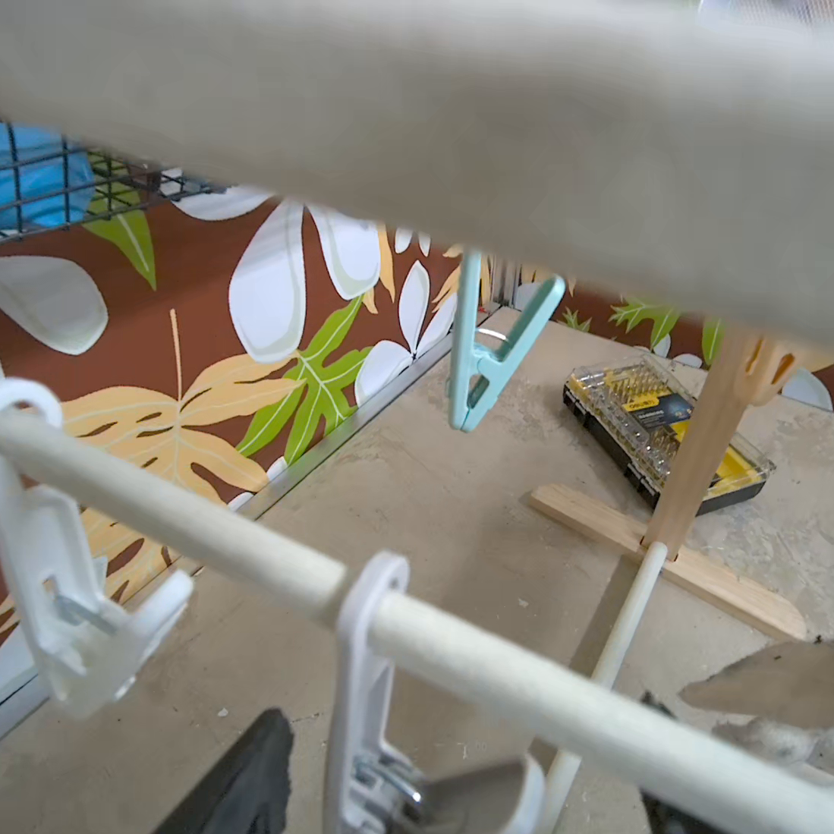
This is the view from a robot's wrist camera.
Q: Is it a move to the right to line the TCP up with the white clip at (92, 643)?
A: Nope.
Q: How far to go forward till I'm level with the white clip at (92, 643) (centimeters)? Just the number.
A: 0.8
